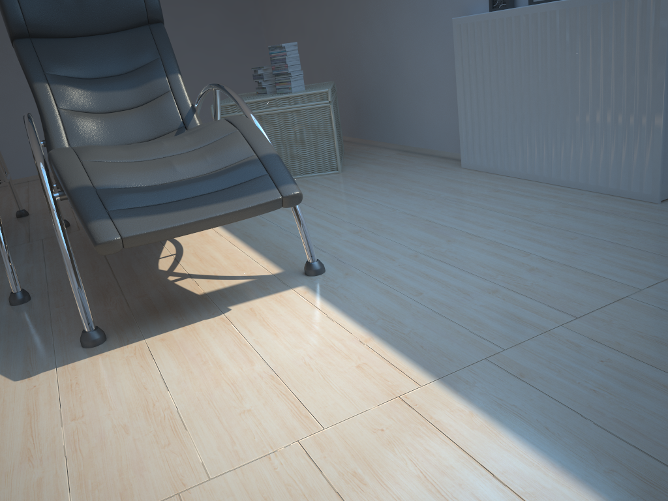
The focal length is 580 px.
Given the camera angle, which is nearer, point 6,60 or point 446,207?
point 446,207

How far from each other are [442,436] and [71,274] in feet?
4.00

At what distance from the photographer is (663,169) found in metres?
2.24

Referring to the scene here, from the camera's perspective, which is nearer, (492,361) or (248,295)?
(492,361)

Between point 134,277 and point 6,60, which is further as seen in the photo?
point 6,60

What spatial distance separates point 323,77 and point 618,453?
418 centimetres

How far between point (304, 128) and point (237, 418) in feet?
8.19

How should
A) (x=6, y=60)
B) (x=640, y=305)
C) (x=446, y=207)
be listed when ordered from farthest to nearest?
(x=6, y=60) → (x=446, y=207) → (x=640, y=305)

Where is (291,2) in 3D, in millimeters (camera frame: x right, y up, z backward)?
(-358, 2105, -4920)

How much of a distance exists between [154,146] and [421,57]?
2097 mm

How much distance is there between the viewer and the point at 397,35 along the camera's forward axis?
12.2 feet

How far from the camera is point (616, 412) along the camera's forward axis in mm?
1145

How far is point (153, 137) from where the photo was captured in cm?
273

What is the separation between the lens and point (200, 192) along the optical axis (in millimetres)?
1783

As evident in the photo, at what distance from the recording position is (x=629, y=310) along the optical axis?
151 cm

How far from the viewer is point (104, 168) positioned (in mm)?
1824

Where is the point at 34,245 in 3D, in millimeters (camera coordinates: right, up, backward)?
(-1536, 25, -2964)

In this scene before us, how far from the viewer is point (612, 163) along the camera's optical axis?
240 cm

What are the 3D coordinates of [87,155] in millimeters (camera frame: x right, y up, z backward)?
(-807, 310, -1892)

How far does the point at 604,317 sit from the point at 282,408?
86cm

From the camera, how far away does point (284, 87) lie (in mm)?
3620

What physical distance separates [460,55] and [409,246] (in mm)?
1371

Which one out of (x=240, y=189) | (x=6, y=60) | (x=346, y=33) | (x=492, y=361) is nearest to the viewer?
(x=492, y=361)
